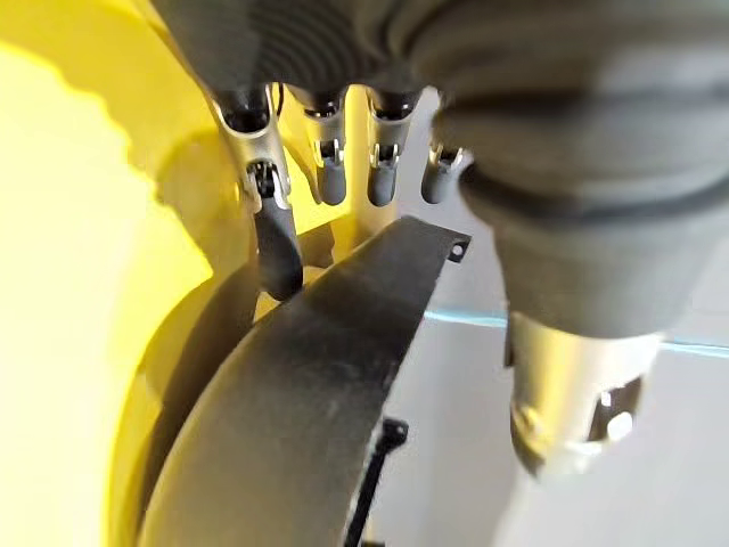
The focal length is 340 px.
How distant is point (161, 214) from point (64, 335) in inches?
1.39

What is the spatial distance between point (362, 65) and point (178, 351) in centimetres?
9.7

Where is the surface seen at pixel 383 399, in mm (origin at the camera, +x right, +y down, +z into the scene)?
(2, 24, 71)

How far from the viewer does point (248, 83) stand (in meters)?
0.070

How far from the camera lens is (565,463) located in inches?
3.38

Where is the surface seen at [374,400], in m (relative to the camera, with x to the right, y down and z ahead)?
(0.000, 0.024, 0.070)

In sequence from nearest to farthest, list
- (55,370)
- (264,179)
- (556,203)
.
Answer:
1. (556,203)
2. (55,370)
3. (264,179)

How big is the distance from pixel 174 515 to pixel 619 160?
0.097 m

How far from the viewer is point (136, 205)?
83mm

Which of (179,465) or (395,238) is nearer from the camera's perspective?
(179,465)

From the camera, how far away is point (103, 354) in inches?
3.26

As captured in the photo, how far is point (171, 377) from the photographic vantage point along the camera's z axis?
105mm

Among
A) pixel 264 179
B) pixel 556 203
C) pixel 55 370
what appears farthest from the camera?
pixel 264 179

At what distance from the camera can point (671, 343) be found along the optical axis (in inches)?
23.34

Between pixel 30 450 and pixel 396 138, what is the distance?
0.138 meters

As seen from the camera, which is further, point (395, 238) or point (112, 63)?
point (395, 238)

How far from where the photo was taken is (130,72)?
72 mm

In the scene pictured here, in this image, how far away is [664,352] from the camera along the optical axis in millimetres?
601

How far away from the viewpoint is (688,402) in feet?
2.022

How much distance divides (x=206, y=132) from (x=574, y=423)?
0.115 meters

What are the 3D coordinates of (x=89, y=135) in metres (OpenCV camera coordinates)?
(-0.058, -0.030, 0.069)

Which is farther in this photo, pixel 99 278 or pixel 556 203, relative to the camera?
pixel 99 278

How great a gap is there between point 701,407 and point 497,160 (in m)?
0.828
